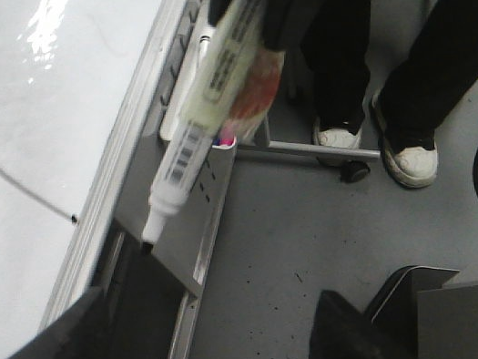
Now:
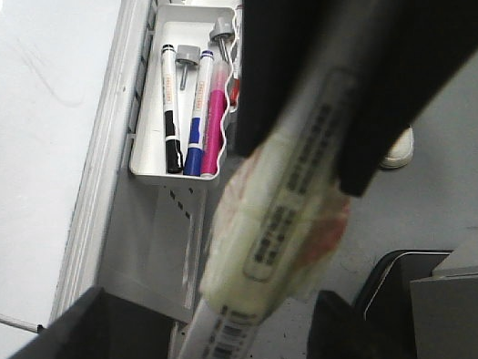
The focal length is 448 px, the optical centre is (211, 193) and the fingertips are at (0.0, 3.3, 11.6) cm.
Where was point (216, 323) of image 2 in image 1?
[184, 132]
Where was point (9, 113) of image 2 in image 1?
[72, 52]
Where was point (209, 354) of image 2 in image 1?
[177, 156]
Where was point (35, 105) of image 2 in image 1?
[92, 50]
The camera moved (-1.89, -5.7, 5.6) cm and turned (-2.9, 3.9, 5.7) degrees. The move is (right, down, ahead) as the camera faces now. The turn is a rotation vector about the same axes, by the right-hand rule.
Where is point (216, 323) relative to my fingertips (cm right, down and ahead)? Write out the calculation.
In image 1: (184, 132)
Lens distortion: small
Without the rotation = (184, 132) rotated by (2.9, -3.9, -5.7) degrees = (146, 113)
Shift in y = 113 - 323 = -210 px
Pixels from centre = 113 - 193 = -80 px
Depth = (focal length · move down - pixels from centre · move ahead) / shift = (448 · (-5.7) - (-80) · 5.6) / (-210) = (-2553.6 - (-448)) / (-210) = -2105.6 / (-210) = 10.0 cm
Right of the camera = (x - centre x) · depth / focal length = (216 - 211) · 10.0 / 448 = 0.1 cm
Down from the camera = (y - centre y) · depth / focal length = (323 - 193) · 10.0 / 448 = 2.9 cm
From the fingertips = (right, down, depth) - fingertips = (0.1, 2.9, 10.0) - (0.0, 3.3, 11.6) = (0.1, -0.4, -1.6) cm
Between the fingers? yes
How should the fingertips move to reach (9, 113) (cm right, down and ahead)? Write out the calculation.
In image 1: (72, 52)
Lens distortion: small
Without the rotation = (72, 52) rotated by (2.9, -3.9, -5.7) degrees = (20, 40)
Shift in y = 40 - 113 = -73 px
Pixels from centre = 40 - 193 = -153 px
Depth = (focal length · move down - pixels from centre · move ahead) / shift = (448 · (-5.7) - (-153) · 5.6) / (-73) = (-2553.6 - (-856.8)) / (-73) = -1696.8 / (-73) = 23.2 cm
Right of the camera ≈ -10.3 cm
Down from the camera ≈ -4.1 cm
From the fingertips = (right, down, depth) - fingertips = (-10.3, -4.1, 23.2) - (0.0, 3.3, 11.6) = (-10.3, -7.4, 11.6) cm
Between the fingers? no
